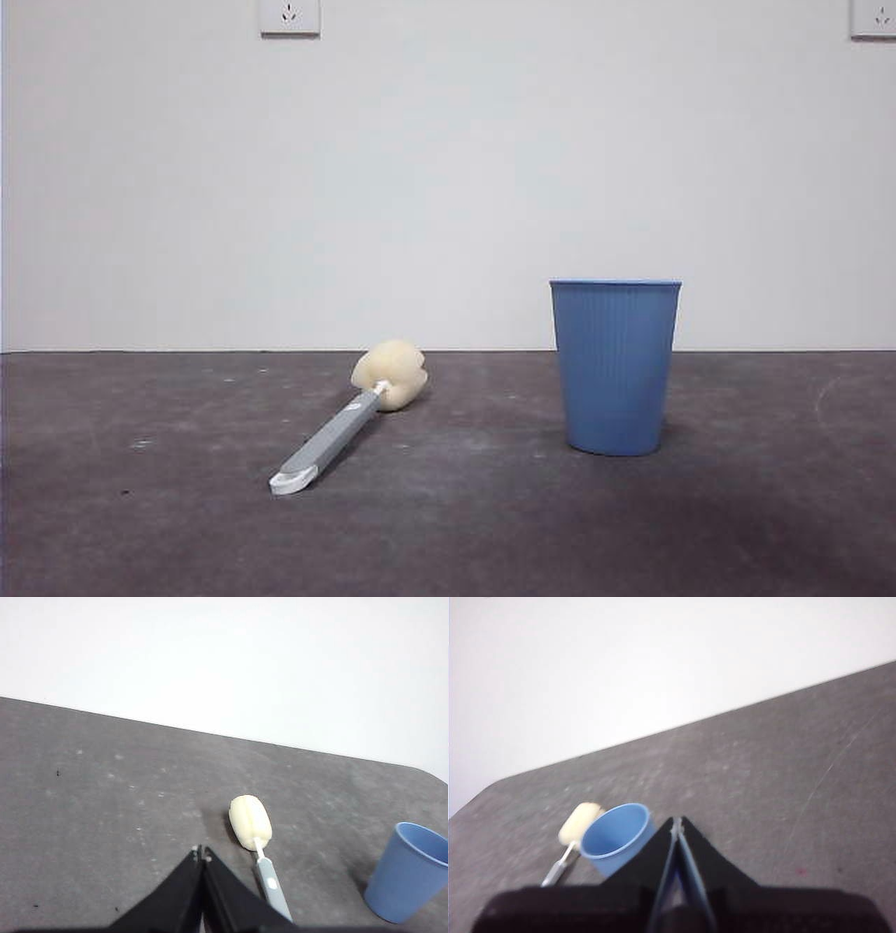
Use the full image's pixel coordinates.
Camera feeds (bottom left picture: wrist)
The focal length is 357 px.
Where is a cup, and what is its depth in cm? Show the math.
Location: (409, 871)
Edge pixels: (389, 921), (433, 831)
Apparent size = sqrt((433 - 389)^2 + (921 - 831)^2) = 100 px
Physical size ≈ 12.7 cm
Distance = focal length * physical size / apparent size = 357 * 12.7 / 100 = 45.3 cm
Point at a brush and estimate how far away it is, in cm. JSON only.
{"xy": [252, 826], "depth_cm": 48.0}
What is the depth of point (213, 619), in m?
0.739
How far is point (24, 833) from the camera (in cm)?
40.7
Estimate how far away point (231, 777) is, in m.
0.694
